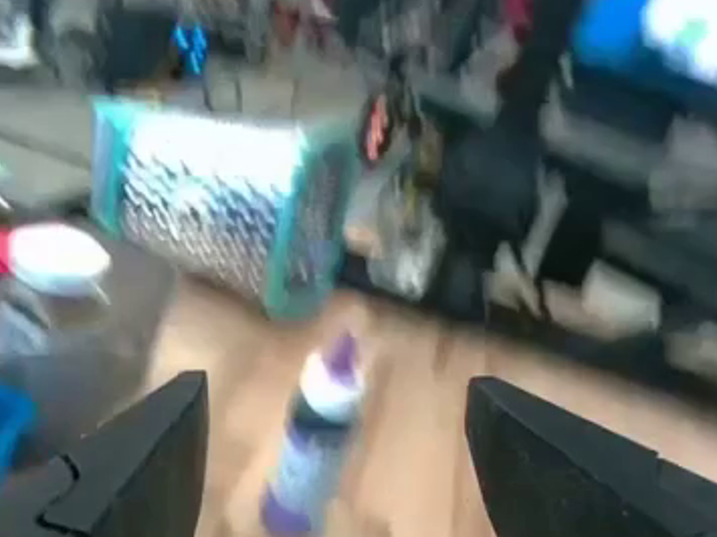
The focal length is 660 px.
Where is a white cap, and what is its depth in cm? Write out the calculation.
Location: (57, 253)
Opposite edges: (11, 259), (110, 259)
Size in pixels = 110 - 11 = 99 px
Physical size ≈ 4.7 cm
Depth = focal length * physical size / size in pixels = 660 * 4.7 / 99 = 31.3 cm
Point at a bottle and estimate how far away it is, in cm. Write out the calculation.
Location: (299, 491)
Opposite edges: (286, 428), (346, 446)
Size in pixels = sqrt((346 - 286)^2 + (446 - 428)^2) = 63 px
Physical size ≈ 3.0 cm
Depth = focal length * physical size / size in pixels = 660 * 3.0 / 63 = 31.4 cm
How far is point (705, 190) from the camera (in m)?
0.850
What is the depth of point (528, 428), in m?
0.085
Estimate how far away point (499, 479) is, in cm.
9.4
